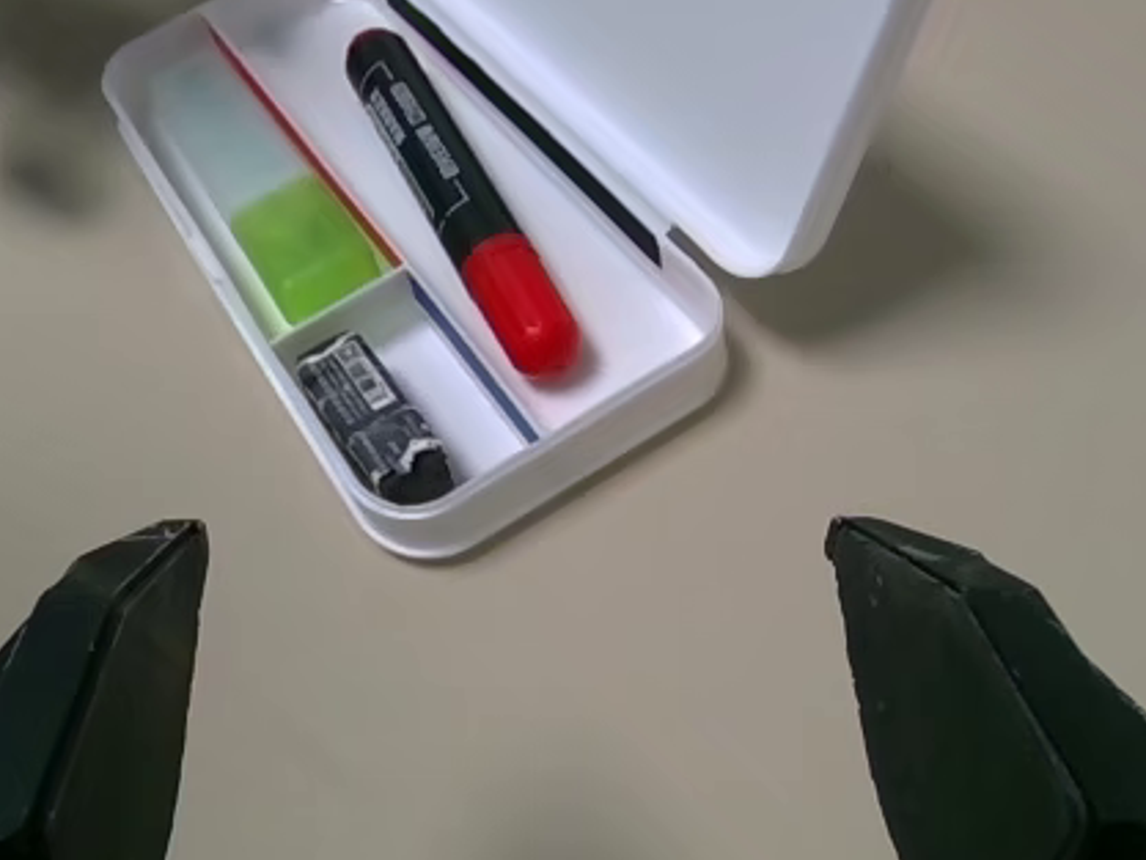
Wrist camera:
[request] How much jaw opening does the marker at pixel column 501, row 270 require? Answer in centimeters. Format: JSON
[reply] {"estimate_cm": 1.6}
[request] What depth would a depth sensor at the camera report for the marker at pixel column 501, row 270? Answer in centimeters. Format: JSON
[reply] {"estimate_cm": 23.3}
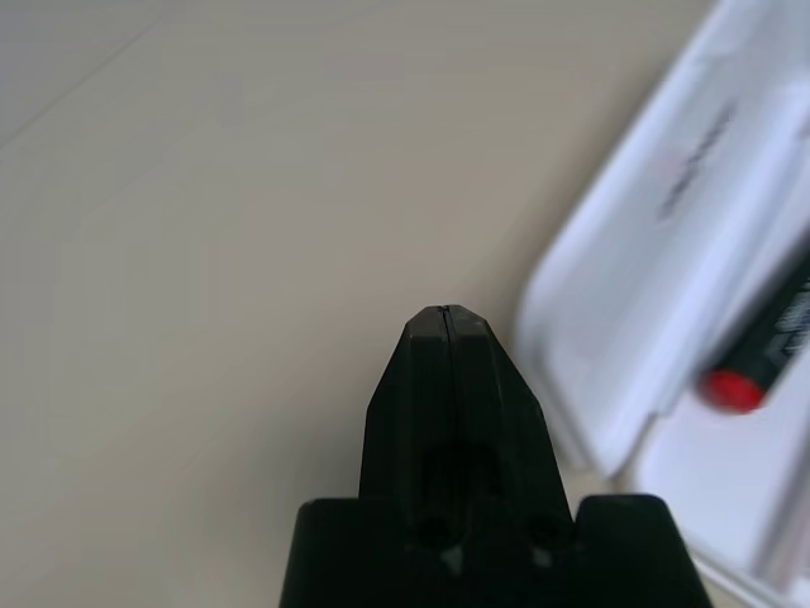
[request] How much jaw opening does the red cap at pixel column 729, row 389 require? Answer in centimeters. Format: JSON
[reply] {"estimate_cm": 1.1}
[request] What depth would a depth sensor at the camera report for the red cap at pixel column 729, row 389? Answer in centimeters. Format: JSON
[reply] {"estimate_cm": 15.7}
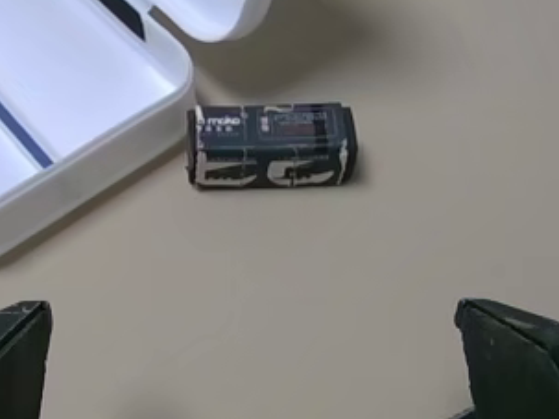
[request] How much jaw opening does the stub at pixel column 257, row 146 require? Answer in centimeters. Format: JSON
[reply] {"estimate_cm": 2.1}
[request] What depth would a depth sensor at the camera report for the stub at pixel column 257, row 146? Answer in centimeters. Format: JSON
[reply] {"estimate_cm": 18.0}
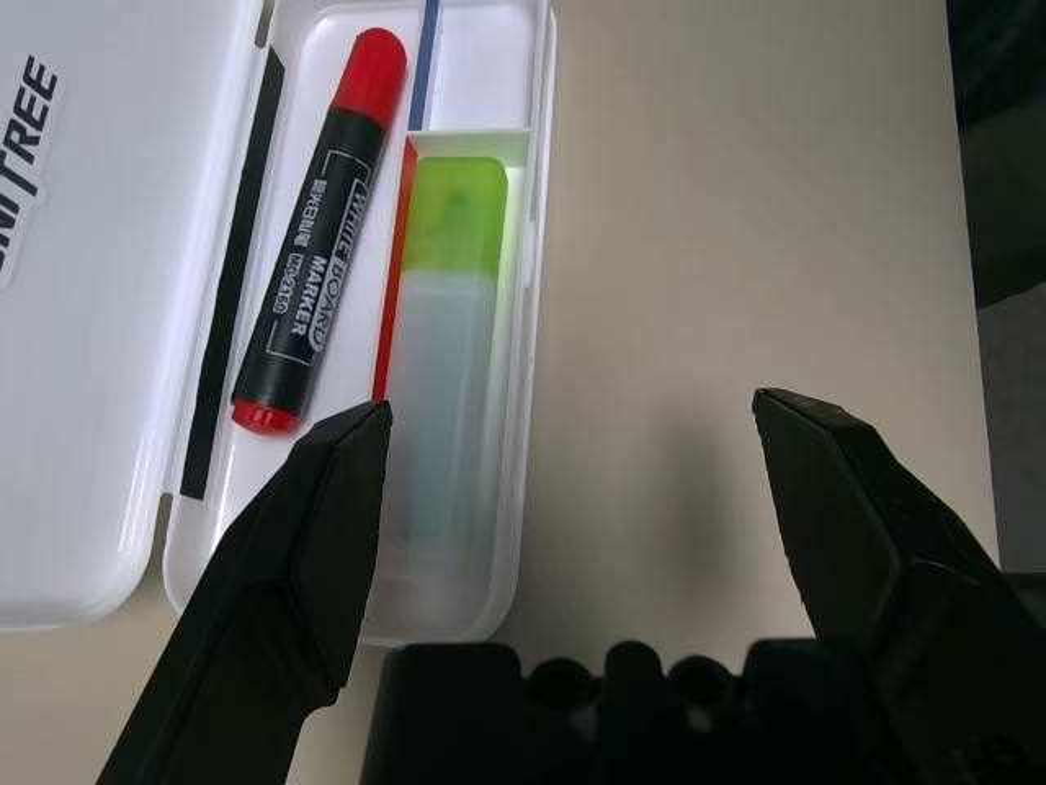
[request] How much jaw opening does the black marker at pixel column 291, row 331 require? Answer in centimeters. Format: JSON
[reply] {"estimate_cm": 1.7}
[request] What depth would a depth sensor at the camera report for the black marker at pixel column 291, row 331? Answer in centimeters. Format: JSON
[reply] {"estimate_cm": 16.8}
